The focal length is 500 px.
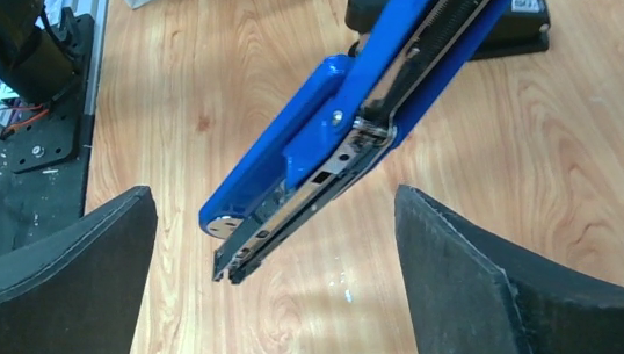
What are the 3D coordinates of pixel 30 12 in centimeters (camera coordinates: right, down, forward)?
(-24.7, -14.4, 40.8)

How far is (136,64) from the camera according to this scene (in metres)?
0.495

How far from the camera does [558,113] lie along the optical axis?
0.359m

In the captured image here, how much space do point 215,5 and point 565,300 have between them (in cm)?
50.0

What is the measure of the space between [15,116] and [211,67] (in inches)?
8.40

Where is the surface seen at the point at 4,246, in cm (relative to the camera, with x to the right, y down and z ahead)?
(-26.9, 6.1, 41.8)

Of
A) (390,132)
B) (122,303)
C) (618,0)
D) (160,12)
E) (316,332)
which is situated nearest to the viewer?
(122,303)

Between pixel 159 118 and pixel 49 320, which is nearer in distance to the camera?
pixel 49 320

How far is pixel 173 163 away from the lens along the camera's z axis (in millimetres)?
423

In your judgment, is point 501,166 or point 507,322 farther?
point 501,166

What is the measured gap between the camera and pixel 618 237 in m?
0.313

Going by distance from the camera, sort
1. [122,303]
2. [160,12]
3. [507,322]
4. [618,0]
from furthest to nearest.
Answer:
[160,12], [618,0], [122,303], [507,322]

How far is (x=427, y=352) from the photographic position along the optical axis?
0.123 meters

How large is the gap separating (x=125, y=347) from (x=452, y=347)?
0.076 m

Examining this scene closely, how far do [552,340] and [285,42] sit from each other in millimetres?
419

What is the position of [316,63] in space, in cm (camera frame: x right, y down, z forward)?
(0.3, -10.1, 43.4)

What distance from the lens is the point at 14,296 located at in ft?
0.229

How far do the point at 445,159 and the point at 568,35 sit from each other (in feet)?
0.459

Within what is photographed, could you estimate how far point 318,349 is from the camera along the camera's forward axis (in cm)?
32.4

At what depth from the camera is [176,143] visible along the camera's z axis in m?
0.432

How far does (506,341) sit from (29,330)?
0.073 metres

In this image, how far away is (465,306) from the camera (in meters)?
0.097

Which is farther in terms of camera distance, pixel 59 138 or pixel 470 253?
pixel 59 138
